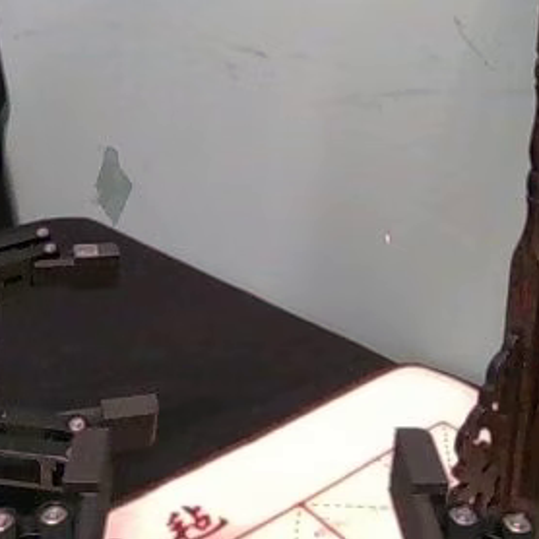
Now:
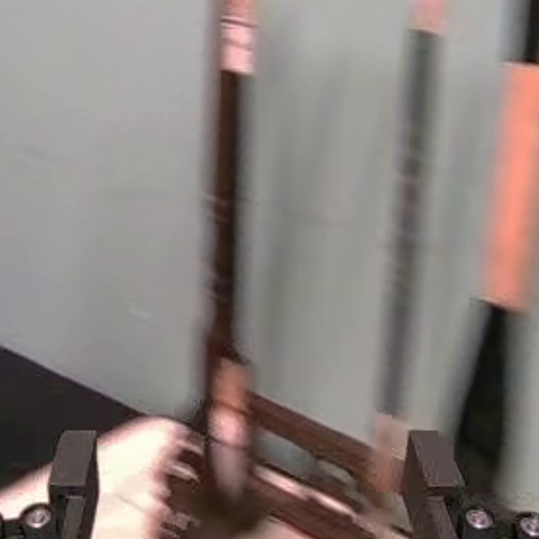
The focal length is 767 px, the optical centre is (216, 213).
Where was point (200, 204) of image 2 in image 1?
[483, 96]
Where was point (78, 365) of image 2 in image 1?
[312, 302]
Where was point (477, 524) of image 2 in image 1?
on the gripper
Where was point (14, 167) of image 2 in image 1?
[234, 71]
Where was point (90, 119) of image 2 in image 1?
[329, 1]
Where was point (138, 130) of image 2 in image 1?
[395, 8]
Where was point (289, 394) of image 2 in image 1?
out of view
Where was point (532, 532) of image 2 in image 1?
on the gripper
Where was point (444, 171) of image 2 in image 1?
out of view
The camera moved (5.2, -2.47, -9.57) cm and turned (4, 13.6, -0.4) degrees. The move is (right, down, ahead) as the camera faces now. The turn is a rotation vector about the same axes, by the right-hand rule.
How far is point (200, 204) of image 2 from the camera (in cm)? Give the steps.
In image 1: (483, 96)
Lens distortion: small
Corrected for the turn = (483, 96) rotated by (-4, -13.6, 0.4) degrees = (290, 156)
Shift in x = 290 - 200 = 90 px
Pixels from centre = 290 - 216 = 74 px
Depth = (focal length * move right - pixels from centre * move ahead) / shift = (767 * 5.2 - 74 * (-9.57)) / 90 = (3988.4 - (-708.18)) / 90 = 4696.58 / 90 = 52.2 cm
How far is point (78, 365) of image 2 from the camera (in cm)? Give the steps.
In image 1: (312, 302)
Lens distortion: small
Corrected for the turn = (312, 302) rotated by (-4, -13.6, 0.4) degrees = (128, 357)
Shift in x = 128 - 78 = 50 px
Pixels from centre = 128 - 216 = -88 px
Depth = (focal length * move right - pixels from centre * move ahead) / shift = (767 * 5.2 - (-88) * (-9.57)) / 50 = (3988.4 - 842.16) / 50 = 3146.24 / 50 = 62.9 cm
